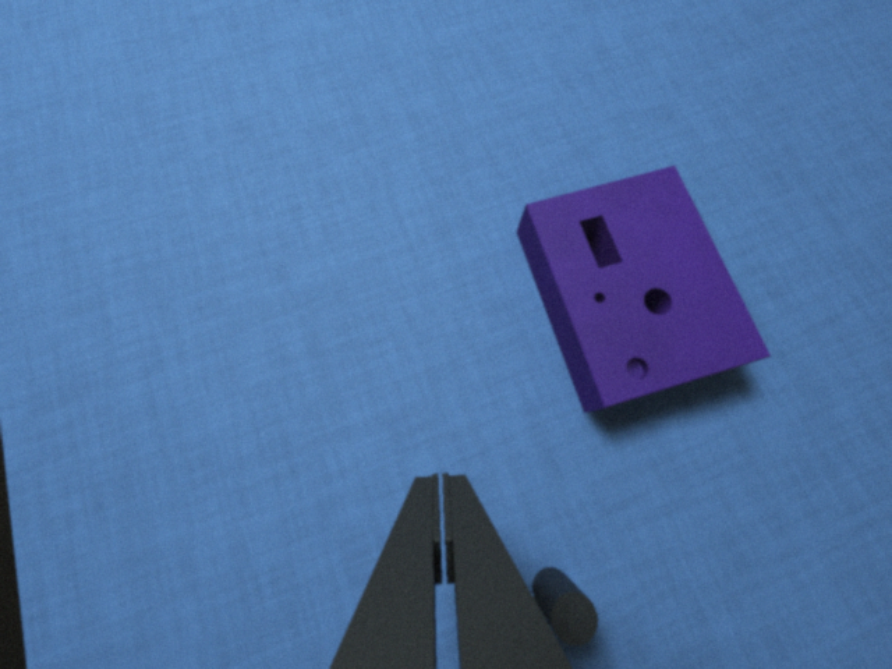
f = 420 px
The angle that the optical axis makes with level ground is 75°.
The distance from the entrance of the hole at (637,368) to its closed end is 0.5 centimetres.
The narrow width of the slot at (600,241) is 1.1 centimetres.
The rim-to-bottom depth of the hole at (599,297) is 0.5 centimetres.
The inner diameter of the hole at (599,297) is 0.5 centimetres.
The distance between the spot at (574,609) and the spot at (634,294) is 11.8 centimetres.
